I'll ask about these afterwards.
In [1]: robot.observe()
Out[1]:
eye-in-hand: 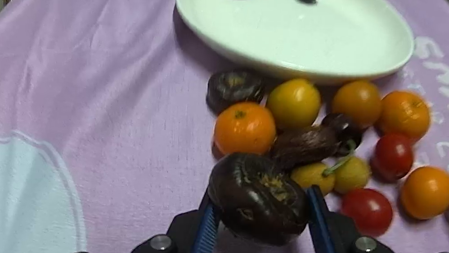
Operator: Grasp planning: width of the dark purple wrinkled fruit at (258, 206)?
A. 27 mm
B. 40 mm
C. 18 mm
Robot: B
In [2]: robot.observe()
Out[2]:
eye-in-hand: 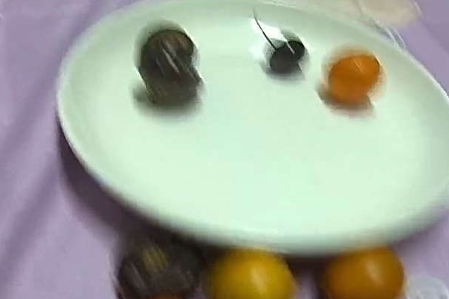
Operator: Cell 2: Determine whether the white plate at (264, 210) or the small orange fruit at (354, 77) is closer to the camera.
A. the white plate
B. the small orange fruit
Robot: A
